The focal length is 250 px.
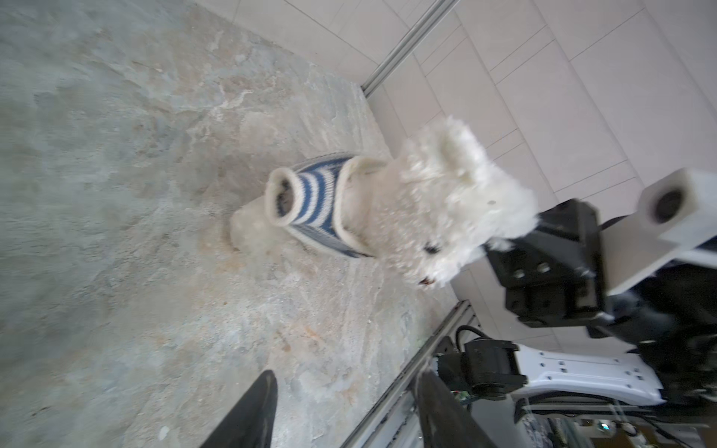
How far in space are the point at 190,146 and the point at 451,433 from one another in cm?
39.7

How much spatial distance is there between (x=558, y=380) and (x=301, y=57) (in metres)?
0.811

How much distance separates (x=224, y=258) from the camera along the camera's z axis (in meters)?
0.313

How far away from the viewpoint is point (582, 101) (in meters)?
0.557

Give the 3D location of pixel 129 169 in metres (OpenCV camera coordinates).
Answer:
(-0.240, -0.072, 0.278)

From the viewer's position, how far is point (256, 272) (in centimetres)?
33.4

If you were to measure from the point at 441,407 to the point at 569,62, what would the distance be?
31.42 inches

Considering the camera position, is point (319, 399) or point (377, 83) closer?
point (319, 399)

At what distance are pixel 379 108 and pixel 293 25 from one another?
0.370m

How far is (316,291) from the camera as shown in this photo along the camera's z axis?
1.279 feet

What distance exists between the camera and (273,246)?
0.365 meters

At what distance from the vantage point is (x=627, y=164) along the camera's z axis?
0.528 meters

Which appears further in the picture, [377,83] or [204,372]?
[377,83]

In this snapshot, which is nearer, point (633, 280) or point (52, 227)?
point (633, 280)

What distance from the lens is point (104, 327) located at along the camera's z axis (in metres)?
0.219

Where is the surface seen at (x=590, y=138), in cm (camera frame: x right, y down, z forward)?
(54.6, -20.9, 55.8)

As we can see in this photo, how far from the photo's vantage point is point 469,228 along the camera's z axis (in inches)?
6.46
